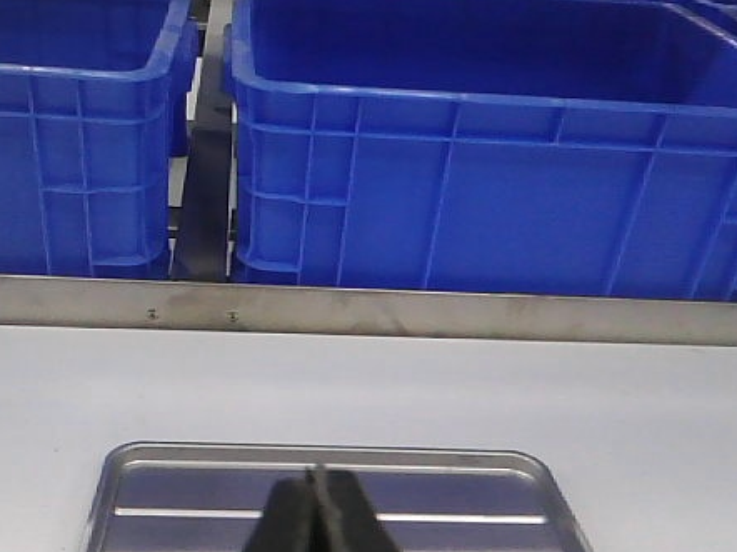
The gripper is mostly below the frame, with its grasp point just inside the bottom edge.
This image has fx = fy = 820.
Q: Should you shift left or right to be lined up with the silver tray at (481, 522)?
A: Right.
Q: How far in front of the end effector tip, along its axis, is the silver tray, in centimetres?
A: 25.4 centimetres.
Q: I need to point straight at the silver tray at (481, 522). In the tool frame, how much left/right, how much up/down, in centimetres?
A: 8.6 centimetres to the right, then 17.3 centimetres down.
